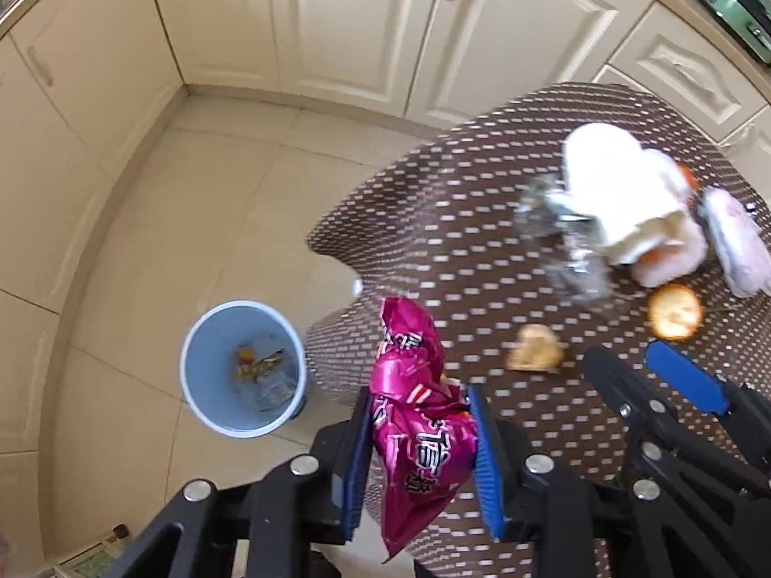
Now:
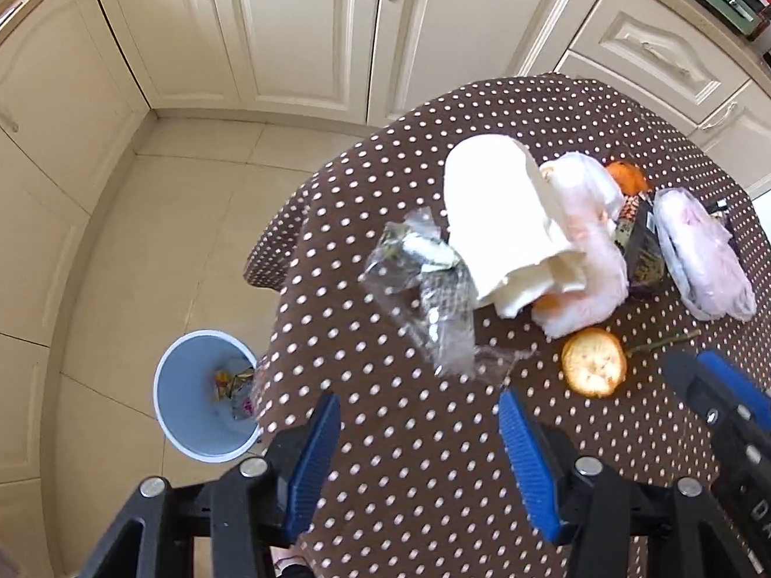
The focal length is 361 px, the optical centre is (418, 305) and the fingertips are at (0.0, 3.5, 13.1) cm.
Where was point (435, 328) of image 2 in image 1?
[583, 265]
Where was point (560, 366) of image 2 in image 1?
[646, 316]
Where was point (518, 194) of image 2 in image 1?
[635, 169]
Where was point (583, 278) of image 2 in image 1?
[681, 237]
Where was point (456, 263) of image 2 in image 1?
[590, 216]
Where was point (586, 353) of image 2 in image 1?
[667, 305]
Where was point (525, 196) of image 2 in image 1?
[640, 171]
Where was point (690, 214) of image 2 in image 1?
[732, 209]
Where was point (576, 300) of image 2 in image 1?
[672, 254]
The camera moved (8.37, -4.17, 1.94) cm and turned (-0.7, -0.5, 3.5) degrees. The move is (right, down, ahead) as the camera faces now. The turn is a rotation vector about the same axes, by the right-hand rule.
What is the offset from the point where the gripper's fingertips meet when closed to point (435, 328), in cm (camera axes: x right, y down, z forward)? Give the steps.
In image 1: (583, 265)
Lens distortion: too large to triangulate
Depth by eye ~ 17.7 cm
Right of the camera = (x - centre x) * depth / focal length = (435 - 418) * 17.7 / 361 = 0.8 cm
Down from the camera = (y - centre y) * depth / focal length = (328 - 305) * 17.7 / 361 = 1.1 cm
Offset = (right, down, depth) - fingertips = (0.8, 1.1, 17.7) - (0.0, 3.5, 13.1) = (0.8, -2.4, 4.6) cm
Is that point where the fingertips would close? no
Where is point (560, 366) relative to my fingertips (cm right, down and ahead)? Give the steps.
In image 1: (646, 316)
Lens distortion: too large to triangulate
Depth by eye ~ 20.3 cm
Right of the camera ~ 8.5 cm
Down from the camera ~ 3.7 cm
Offset = (right, down, depth) - fingertips = (8.5, 3.7, 20.3) - (0.0, 3.5, 13.1) = (8.5, 0.2, 7.2) cm
Is that point where the fingertips would close? no
